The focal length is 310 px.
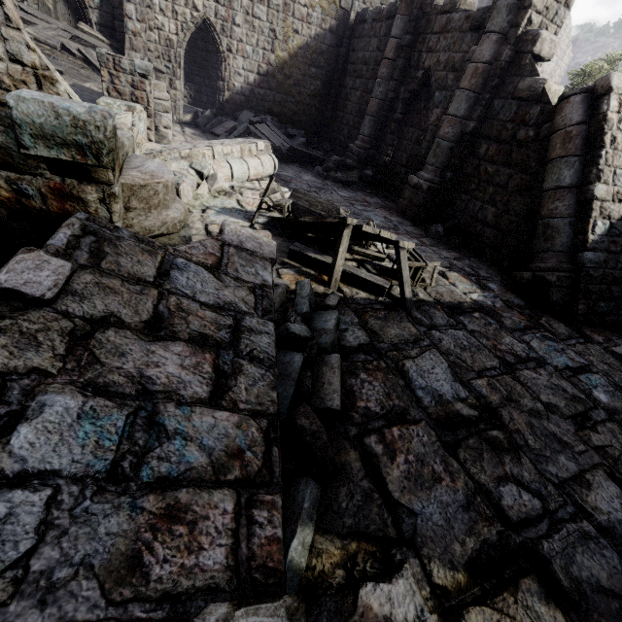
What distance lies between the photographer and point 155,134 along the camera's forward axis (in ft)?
33.3

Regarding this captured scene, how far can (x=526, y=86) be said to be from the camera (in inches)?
295

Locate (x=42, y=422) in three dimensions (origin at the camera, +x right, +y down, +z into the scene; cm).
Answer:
(-94, 39, 109)

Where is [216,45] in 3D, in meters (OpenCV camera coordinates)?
(-4.14, -11.61, 13.59)

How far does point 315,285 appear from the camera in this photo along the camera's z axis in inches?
202

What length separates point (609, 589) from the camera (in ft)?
7.96

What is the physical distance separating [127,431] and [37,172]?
1.70 metres

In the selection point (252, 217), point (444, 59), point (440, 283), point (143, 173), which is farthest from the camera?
point (444, 59)

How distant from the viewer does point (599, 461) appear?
3490 mm

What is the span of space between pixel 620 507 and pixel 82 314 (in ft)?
15.8

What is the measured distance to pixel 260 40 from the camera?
13875 millimetres

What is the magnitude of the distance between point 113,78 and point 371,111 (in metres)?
8.86

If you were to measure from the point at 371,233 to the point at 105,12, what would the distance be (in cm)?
1496

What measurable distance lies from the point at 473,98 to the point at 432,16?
4.21 m

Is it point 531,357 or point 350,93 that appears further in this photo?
point 350,93

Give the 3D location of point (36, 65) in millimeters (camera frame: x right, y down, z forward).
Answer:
(-4755, -4250, 5387)

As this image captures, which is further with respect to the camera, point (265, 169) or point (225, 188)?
point (265, 169)

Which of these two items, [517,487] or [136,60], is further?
[136,60]

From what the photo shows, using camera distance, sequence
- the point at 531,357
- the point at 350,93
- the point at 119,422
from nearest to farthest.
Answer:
the point at 119,422 < the point at 531,357 < the point at 350,93

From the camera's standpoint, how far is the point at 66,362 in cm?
126

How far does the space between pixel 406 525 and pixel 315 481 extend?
84 cm

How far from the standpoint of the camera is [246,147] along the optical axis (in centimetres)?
902

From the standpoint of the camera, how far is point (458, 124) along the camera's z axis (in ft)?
28.9
